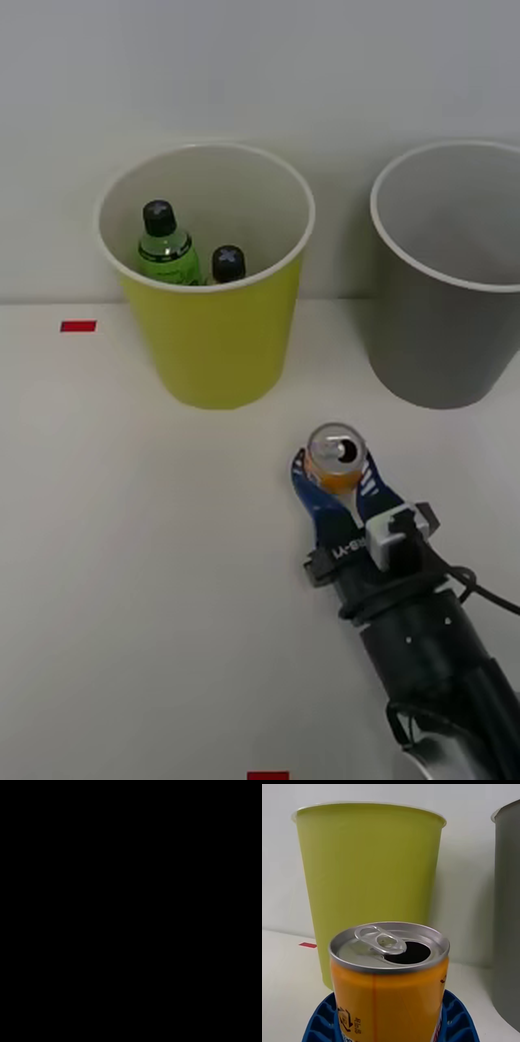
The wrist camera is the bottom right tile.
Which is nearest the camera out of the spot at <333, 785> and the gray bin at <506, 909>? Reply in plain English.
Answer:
Between the gray bin at <506, 909> and the spot at <333, 785>, the nearer to the camera turns out to be the gray bin at <506, 909>.
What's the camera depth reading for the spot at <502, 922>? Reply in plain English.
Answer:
Measured from the camera, the spot at <502, 922> is 0.228 metres away.
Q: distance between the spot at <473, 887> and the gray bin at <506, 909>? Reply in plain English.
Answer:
Going straight from the spot at <473, 887> to the gray bin at <506, 909> covers 0.154 metres.
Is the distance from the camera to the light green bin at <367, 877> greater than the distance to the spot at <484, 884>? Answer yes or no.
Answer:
no
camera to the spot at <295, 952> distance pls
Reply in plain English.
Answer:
The spot at <295, 952> lies at roughly 0.426 metres from the camera.
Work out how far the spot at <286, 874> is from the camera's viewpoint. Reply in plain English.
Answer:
The distance from the camera to the spot at <286, 874> is 0.508 metres.
